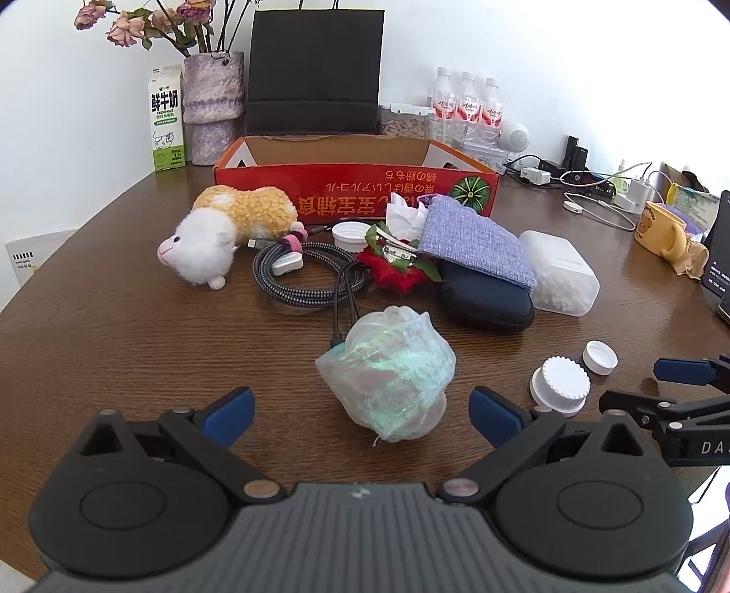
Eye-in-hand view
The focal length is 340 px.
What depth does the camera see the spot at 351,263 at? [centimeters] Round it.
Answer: That's 26 centimeters.
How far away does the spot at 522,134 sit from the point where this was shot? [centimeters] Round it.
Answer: It's roughly 68 centimeters from the lens.
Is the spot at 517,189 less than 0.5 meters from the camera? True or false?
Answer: false
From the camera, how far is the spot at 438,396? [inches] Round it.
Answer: Around 6 inches.
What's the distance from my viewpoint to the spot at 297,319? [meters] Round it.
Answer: Approximately 0.24 meters.
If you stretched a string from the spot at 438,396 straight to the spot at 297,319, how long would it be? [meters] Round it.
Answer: Best guess: 0.13 meters.
